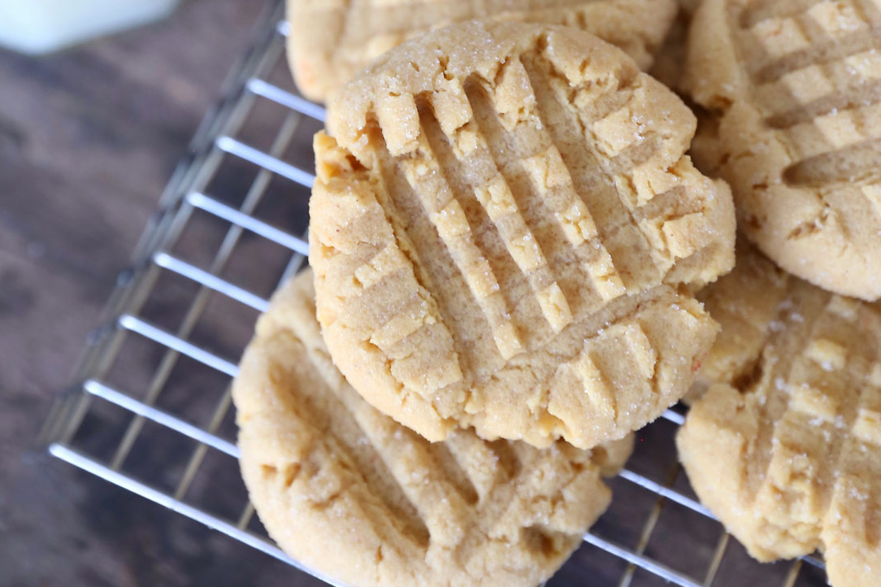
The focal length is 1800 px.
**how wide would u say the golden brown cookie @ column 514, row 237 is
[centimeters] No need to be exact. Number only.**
6

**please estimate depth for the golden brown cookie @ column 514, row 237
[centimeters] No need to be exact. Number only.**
24

